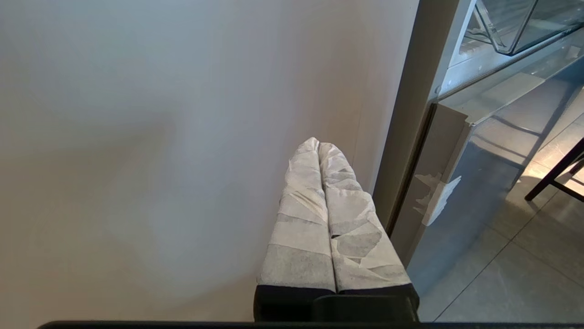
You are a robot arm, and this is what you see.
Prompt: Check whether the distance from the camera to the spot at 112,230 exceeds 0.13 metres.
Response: Yep

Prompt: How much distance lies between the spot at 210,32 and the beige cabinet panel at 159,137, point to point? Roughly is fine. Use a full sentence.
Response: As the crow flies, the spot at 210,32 to the beige cabinet panel at 159,137 is 0.08 metres.

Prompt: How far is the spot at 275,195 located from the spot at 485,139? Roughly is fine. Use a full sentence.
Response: A straight line from the spot at 275,195 to the spot at 485,139 would be 0.31 metres long.

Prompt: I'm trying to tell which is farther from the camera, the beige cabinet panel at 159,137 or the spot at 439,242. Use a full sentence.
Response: Looking at the beige cabinet panel at 159,137 and the spot at 439,242, the one further back is the spot at 439,242.

